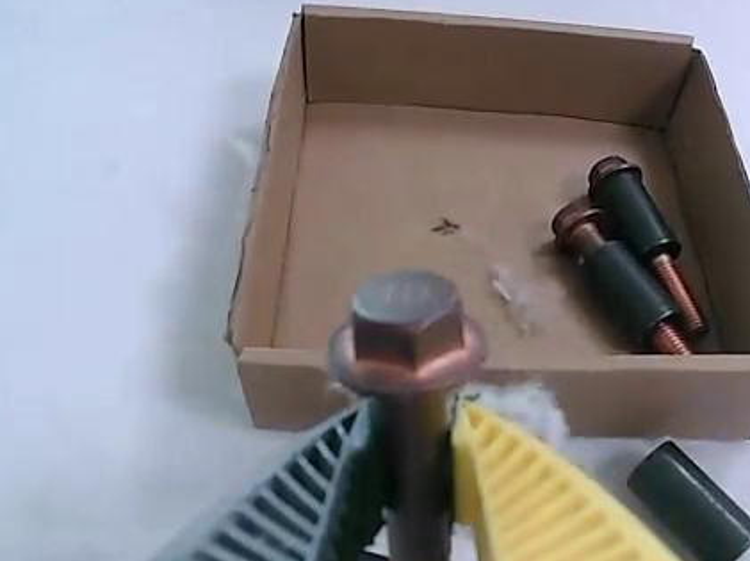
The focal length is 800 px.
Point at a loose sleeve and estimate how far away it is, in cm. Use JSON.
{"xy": [695, 501], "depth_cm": 22.1}
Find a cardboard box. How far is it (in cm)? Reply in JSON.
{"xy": [496, 50], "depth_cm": 32.2}
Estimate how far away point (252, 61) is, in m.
0.37
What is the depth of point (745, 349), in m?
0.25
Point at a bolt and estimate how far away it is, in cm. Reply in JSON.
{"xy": [407, 335], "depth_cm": 10.8}
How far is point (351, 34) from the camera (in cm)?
32.0
